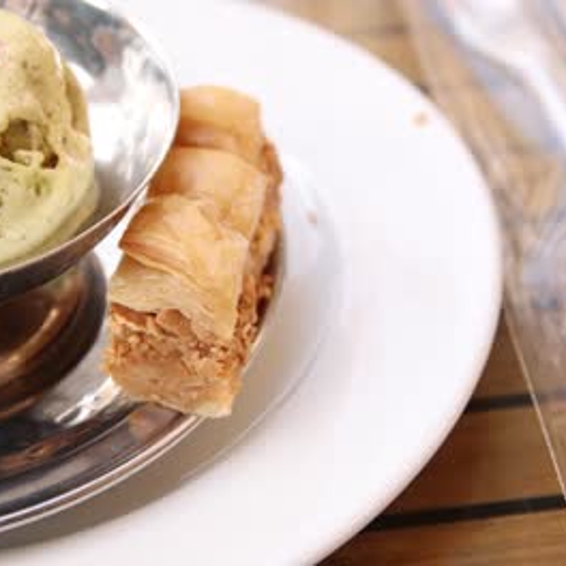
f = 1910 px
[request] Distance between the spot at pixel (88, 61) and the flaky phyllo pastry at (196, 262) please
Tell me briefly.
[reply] 0.078m or so.
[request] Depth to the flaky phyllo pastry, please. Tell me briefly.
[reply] About 0.353m.
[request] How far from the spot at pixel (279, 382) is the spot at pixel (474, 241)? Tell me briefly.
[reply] 0.057m
